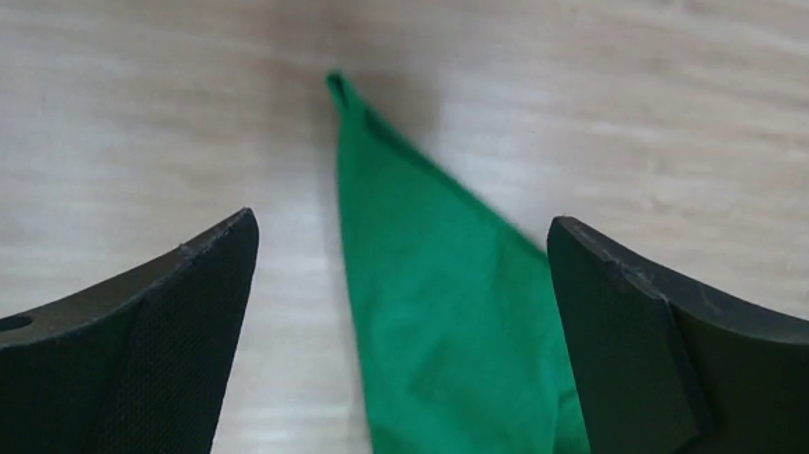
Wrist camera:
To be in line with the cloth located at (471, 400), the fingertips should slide 2.5cm right.
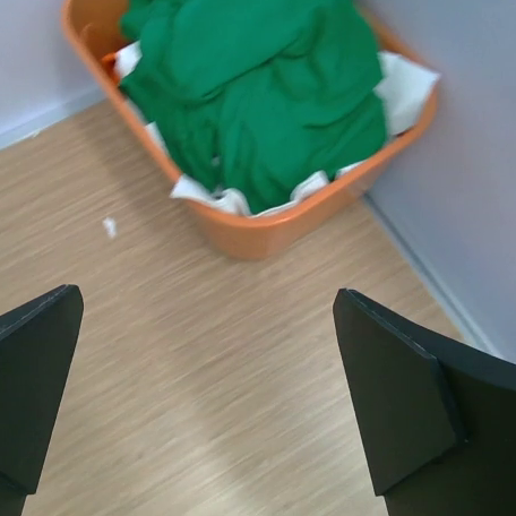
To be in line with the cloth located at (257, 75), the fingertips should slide 4.3cm right.
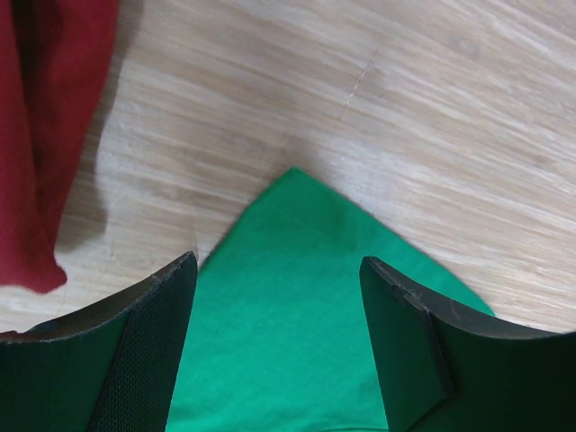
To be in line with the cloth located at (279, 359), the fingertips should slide 0.2cm left.
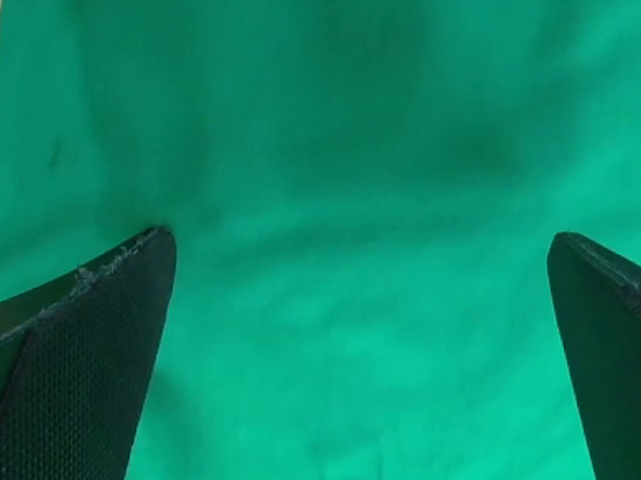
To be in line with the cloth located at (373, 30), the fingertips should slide 0.2cm right.
